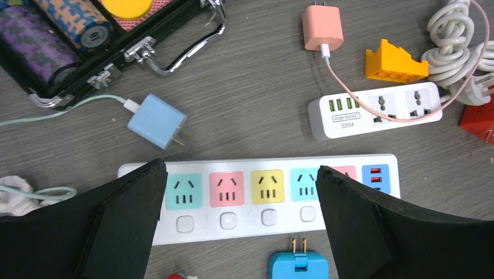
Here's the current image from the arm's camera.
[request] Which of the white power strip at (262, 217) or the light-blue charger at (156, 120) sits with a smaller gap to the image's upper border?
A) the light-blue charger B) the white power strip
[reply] A
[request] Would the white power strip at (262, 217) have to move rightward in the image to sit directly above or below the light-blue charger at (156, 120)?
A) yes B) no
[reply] B
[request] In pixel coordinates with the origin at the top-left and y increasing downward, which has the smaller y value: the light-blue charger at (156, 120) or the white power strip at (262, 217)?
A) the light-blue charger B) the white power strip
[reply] A
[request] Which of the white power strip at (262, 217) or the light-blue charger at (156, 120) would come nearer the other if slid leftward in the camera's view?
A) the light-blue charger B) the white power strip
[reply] B
